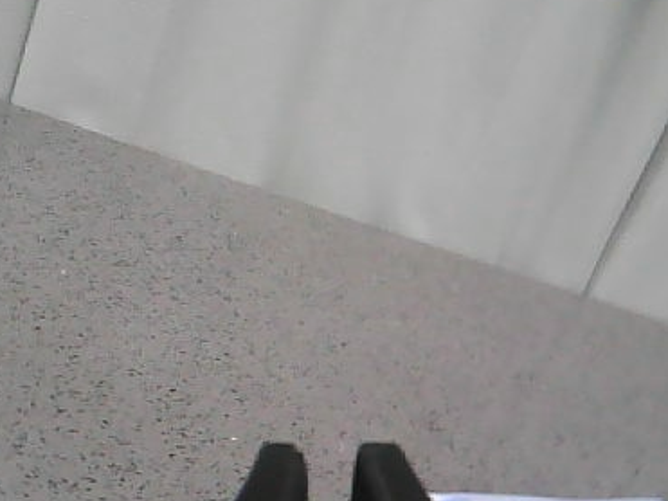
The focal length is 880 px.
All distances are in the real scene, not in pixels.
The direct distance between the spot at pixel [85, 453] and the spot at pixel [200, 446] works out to 4.9 cm.
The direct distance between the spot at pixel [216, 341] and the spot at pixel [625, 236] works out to 35.9 cm.
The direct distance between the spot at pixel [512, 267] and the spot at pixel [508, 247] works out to 1.7 cm.
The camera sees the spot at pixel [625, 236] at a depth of 66.5 cm.
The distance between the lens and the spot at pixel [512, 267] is 67.4 cm.
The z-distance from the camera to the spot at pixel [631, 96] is 61.6 cm.
